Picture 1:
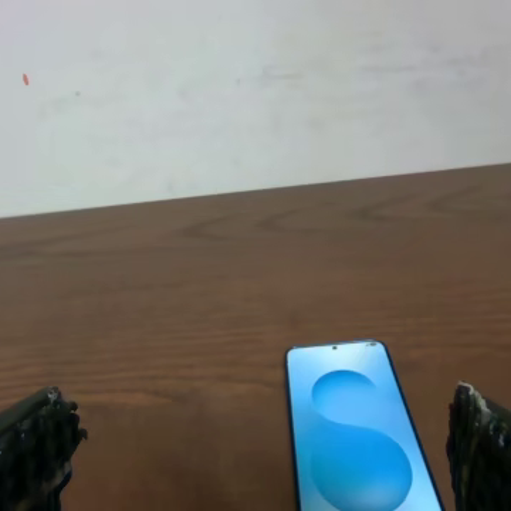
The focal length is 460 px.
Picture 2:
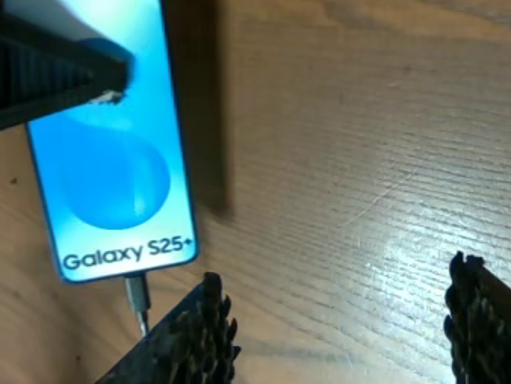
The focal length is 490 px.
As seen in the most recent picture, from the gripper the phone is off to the left.
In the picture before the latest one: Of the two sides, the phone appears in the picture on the right.
